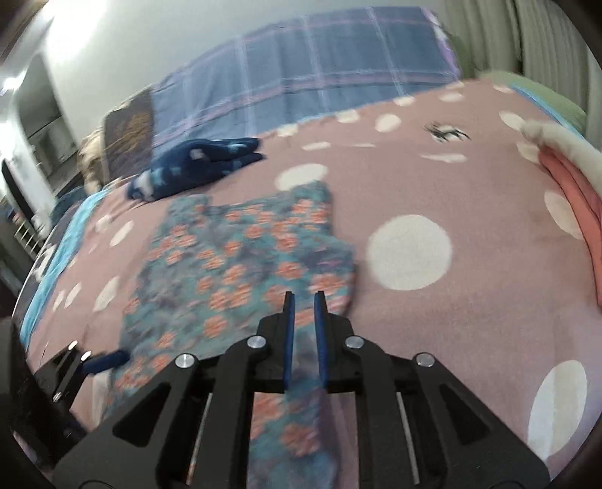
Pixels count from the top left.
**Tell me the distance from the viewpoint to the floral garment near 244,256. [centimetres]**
around 20.7 cm

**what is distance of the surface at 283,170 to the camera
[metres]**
around 0.329 m

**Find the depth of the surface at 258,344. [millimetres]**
around 76 mm

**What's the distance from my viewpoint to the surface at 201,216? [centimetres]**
around 25.9 cm

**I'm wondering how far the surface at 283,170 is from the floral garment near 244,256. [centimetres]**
around 17.0 cm

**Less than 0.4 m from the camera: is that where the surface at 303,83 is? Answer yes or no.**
no

